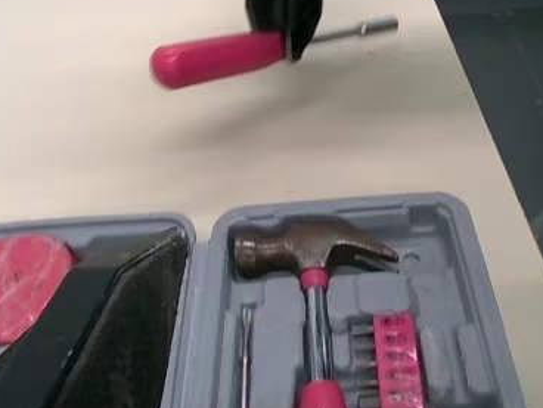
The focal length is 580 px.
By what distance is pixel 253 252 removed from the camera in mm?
263

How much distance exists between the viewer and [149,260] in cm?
8.6

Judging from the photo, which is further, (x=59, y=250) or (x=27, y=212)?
(x=27, y=212)

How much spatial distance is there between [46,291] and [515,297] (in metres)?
0.204

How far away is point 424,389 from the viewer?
212 millimetres

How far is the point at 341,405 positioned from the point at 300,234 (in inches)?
3.17

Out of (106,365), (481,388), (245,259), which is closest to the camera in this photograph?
(106,365)

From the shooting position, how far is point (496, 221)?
0.922ft

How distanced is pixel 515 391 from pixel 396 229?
0.094 meters

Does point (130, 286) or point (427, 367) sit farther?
point (427, 367)

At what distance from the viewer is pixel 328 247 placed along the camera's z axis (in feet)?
0.839

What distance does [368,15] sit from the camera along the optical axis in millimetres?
424

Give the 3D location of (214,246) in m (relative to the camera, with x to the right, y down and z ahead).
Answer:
(-0.024, 0.019, 0.265)

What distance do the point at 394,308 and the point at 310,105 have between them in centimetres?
16.8

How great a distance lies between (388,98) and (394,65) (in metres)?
0.035

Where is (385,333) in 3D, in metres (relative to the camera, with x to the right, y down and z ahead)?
(0.045, 0.051, 0.225)

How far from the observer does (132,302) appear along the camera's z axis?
0.078 meters

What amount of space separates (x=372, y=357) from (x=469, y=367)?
0.125ft

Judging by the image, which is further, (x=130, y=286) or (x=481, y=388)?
(x=481, y=388)

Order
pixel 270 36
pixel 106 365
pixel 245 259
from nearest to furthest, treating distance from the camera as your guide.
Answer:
1. pixel 106 365
2. pixel 245 259
3. pixel 270 36

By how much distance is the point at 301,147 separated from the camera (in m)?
0.337

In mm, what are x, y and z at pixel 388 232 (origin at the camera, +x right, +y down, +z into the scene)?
(56, 14, 270)

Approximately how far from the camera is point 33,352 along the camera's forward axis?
6.6cm
